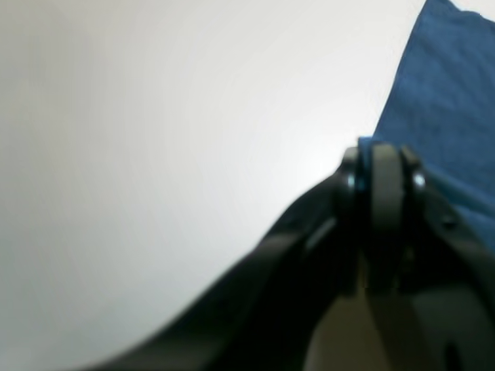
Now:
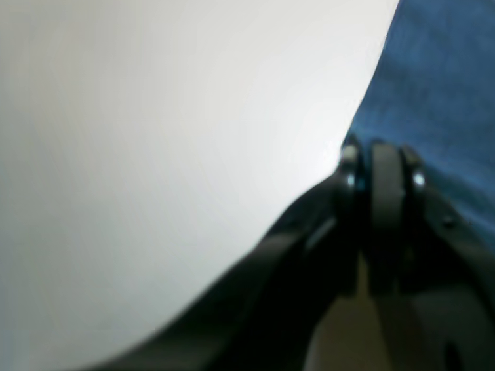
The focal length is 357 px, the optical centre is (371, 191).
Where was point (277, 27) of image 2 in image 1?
[268, 84]
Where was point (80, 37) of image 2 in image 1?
[55, 94]
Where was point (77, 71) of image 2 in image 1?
[48, 133]
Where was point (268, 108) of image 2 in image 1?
[255, 177]
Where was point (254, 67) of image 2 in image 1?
[241, 129]
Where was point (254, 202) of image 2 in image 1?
hidden
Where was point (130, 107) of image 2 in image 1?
[104, 176]
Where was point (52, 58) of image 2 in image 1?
[22, 118]
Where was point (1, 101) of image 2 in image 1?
out of view
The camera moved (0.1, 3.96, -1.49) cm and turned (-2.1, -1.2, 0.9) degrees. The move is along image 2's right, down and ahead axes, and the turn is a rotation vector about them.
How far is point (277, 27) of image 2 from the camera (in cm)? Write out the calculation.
Same point in image 1: (268, 84)
Lens distortion: small
Without the rotation = (268, 84) rotated by (2.1, 1.2, -0.9) degrees = (273, 72)
Disparity in y = 72 - 27 = 45 px
Pixels from centre = 72 - 191 = -119 px
Depth = (focal length * move down - pixels from centre * move ahead) / disparity = (357 * 3.96 - (-119) * (-1.49)) / 45 = (1413.72 - 177.31) / 45 = 1236.41 / 45 = 27.5 cm
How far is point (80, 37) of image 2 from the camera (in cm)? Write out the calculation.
Same point in image 1: (55, 94)
Lens distortion: too large to triangulate
Depth by eye ~ 25.1 cm
